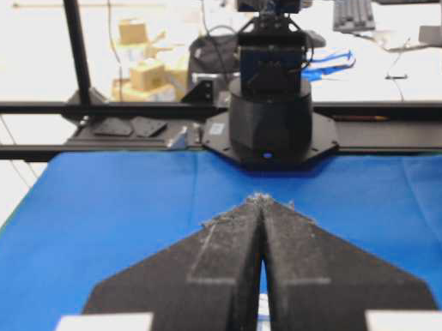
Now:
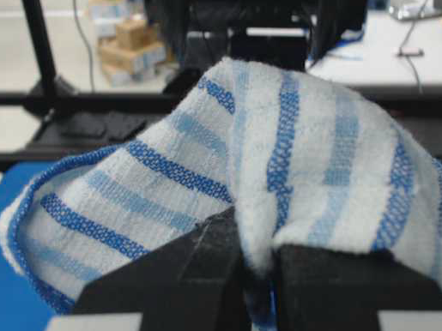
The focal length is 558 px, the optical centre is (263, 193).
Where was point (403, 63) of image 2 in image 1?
[390, 84]
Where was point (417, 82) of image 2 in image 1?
[401, 99]
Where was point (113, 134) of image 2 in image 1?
[140, 133]
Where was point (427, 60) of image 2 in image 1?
[411, 81]
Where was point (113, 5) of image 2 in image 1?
[127, 50]
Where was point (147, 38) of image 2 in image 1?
[159, 80]
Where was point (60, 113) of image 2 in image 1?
[93, 119]
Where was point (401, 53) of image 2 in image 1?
[388, 76]
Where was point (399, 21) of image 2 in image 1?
[387, 51]
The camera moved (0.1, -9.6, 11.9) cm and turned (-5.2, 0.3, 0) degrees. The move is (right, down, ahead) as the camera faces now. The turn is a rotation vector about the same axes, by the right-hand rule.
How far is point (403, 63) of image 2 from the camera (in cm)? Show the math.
In image 1: (390, 84)
Lens distortion: small
With the camera's turn undone = (390, 84) rotated by (5.2, -0.3, 0) degrees = (390, 30)
Parallax in y = 30 - 63 = -33 px
Pixels from centre = 30 - 193 = -163 px
Depth = (focal length * move down - pixels from centre * move ahead) / parallax = (558 * (-9.6) - (-163) * 11.9) / (-33) = (-5356.8 - (-1939.7)) / (-33) = -3417.1 / (-33) = 103.5 cm
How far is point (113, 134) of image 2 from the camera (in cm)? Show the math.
In image 1: (140, 133)
Lens distortion: small
With the camera's turn undone = (140, 133) rotated by (5.2, -0.3, 0) degrees = (135, 81)
Parallax in y = 81 - 134 = -53 px
Pixels from centre = 81 - 193 = -112 px
Depth = (focal length * move down - pixels from centre * move ahead) / parallax = (558 * (-9.6) - (-112) * 11.9) / (-53) = (-5356.8 - (-1332.8)) / (-53) = -4024 / (-53) = 75.9 cm
